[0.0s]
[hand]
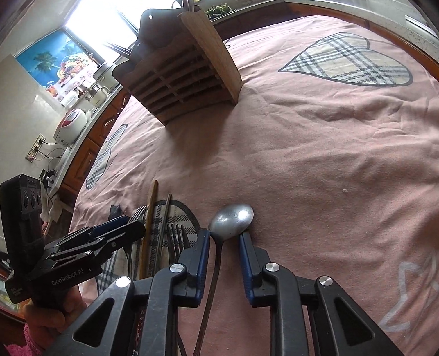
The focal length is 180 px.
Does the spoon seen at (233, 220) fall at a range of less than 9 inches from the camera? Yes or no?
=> yes
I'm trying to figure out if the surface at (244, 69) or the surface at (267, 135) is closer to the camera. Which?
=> the surface at (267, 135)
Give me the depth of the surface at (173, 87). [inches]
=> 8.6 inches
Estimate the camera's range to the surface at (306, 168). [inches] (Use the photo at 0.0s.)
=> 4.7 inches
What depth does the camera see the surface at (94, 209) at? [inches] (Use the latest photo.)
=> 10.8 inches
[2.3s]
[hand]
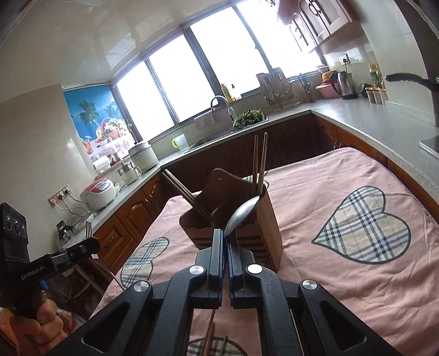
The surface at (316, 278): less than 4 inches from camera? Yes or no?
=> no
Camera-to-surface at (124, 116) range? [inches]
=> 89.9 inches
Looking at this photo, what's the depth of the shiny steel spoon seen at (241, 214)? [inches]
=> 4.3 inches
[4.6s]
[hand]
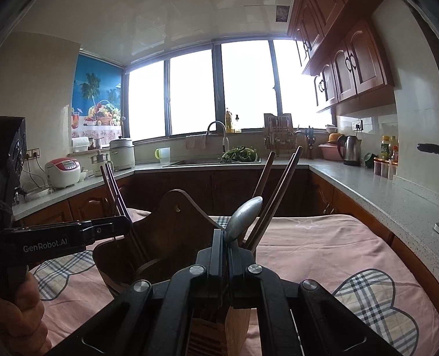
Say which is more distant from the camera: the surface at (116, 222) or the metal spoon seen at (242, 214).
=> the surface at (116, 222)
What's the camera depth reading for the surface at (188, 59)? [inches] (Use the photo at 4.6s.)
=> 75.1 inches
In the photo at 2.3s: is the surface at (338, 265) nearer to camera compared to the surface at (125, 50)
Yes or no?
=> yes
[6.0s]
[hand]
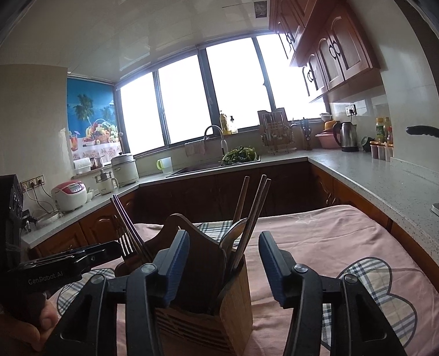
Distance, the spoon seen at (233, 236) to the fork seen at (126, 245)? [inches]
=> 5.8 inches
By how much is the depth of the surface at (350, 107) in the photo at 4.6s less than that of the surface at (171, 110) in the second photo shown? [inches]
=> 42.7 inches
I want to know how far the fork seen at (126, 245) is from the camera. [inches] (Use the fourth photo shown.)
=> 8.0 inches
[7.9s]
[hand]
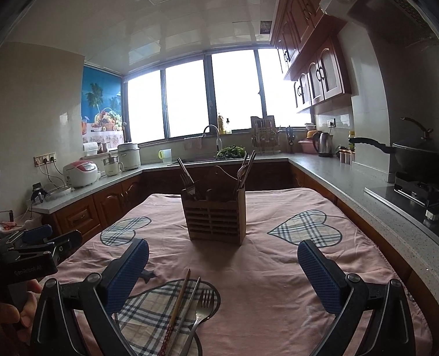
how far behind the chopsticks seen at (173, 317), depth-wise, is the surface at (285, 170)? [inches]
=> 50.4 inches
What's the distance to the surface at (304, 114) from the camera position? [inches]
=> 79.4 inches
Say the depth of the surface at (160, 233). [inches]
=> 19.6 inches
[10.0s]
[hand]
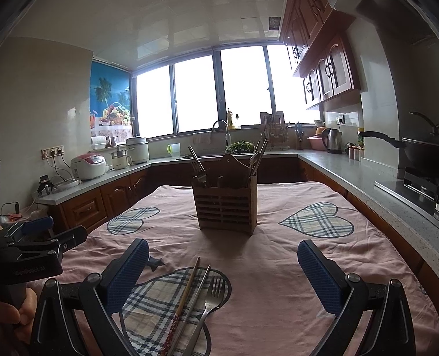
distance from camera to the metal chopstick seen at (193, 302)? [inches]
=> 8.6 inches
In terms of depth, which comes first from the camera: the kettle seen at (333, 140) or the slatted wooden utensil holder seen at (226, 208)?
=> the slatted wooden utensil holder
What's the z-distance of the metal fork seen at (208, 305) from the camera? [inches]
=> 8.4 inches
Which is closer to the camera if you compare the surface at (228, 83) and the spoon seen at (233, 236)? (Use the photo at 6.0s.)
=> the spoon seen at (233, 236)
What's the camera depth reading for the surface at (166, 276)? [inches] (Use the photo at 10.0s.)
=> 11.2 inches
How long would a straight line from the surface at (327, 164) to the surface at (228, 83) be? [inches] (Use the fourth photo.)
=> 61.2 inches
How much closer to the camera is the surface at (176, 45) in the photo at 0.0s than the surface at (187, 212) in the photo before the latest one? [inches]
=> 11.1 inches
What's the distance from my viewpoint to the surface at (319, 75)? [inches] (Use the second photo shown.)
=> 54.4 inches
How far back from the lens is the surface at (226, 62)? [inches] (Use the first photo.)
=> 7.9 inches
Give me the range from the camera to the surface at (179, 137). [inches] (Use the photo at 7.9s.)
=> 92.0 inches
